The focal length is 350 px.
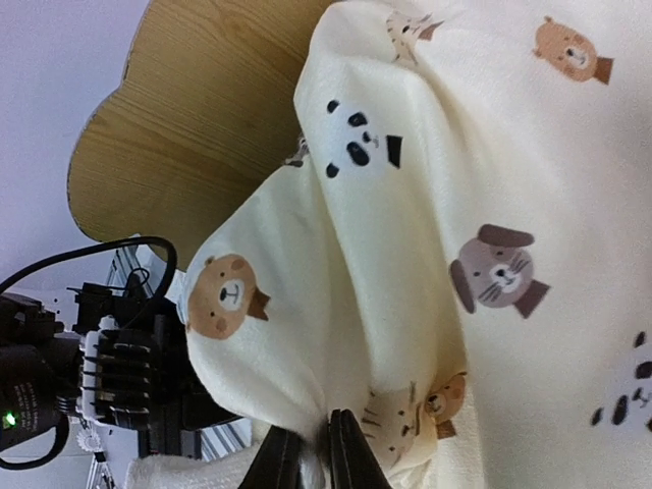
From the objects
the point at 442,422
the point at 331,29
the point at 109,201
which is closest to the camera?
the point at 442,422

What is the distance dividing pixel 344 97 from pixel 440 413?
5.28 inches

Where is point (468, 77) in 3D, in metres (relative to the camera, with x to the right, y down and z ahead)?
(0.058, -0.065, 0.118)

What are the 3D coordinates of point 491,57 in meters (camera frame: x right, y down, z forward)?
(0.067, -0.073, 0.112)

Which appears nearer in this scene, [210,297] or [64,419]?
[210,297]

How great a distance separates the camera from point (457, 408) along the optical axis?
12.3 centimetres

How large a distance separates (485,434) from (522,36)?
0.503 ft

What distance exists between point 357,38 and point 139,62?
0.13 metres

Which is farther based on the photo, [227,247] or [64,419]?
[64,419]

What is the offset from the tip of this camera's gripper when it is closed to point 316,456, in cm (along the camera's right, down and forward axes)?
(0.0, 0.3, -1.3)

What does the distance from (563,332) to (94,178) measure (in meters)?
0.25

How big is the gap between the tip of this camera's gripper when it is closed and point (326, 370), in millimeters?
16

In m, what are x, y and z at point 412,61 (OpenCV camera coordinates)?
(0.041, -0.081, 0.137)

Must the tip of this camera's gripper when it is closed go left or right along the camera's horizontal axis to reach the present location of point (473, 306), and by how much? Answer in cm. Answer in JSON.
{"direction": "right", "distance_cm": 5.2}

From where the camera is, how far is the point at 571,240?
93 millimetres

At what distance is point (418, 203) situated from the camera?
12.7 centimetres

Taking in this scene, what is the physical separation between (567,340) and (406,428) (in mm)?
65

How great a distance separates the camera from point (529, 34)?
0.10 metres

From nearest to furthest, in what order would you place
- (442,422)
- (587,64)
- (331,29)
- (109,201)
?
(587,64) < (442,422) < (331,29) < (109,201)

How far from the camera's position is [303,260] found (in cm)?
11.5

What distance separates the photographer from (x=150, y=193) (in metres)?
0.22

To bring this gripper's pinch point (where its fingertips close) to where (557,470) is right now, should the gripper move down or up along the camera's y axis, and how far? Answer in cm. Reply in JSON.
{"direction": "down", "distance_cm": 2.1}

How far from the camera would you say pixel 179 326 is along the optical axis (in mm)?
185

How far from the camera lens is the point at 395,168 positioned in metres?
0.13

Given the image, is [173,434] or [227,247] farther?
[173,434]

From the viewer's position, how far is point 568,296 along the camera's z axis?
0.09 m

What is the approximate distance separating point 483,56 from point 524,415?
13.2cm
